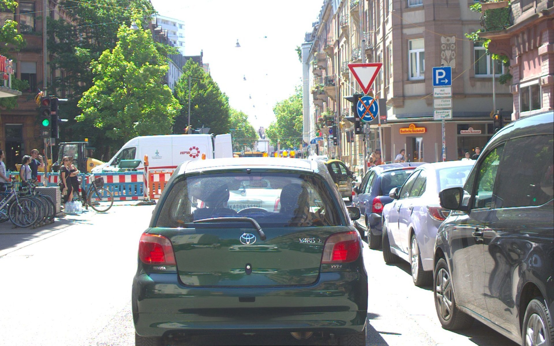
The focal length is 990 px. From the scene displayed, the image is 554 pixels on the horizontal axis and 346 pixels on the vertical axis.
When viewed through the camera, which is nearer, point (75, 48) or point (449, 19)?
point (449, 19)

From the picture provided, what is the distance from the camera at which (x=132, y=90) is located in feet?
181

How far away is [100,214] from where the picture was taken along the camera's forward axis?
28.8 meters

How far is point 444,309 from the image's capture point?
29.3ft

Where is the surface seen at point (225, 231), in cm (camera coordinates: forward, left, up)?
(658, 33, -41)

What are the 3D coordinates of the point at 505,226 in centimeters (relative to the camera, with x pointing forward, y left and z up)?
(652, -152, -38)

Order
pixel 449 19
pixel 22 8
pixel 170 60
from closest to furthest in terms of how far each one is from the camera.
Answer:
pixel 449 19, pixel 22 8, pixel 170 60

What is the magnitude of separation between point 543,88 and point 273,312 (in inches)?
680

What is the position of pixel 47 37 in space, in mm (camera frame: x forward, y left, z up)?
(59550, 13714, 7872)

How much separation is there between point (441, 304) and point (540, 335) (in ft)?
10.1

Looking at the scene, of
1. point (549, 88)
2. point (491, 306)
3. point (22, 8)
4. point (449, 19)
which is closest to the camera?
point (491, 306)

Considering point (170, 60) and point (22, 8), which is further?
point (170, 60)

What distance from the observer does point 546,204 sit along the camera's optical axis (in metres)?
6.18

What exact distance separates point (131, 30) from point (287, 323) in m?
49.6

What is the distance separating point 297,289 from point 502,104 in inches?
1675

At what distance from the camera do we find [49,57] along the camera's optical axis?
5975 centimetres

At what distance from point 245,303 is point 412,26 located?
143 feet

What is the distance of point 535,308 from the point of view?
6.27 metres

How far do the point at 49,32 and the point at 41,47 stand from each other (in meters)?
1.07

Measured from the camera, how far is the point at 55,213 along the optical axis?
77.7 feet

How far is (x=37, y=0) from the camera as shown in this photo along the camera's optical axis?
195 ft

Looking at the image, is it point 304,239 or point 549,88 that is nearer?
point 304,239

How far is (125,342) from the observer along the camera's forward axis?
828cm
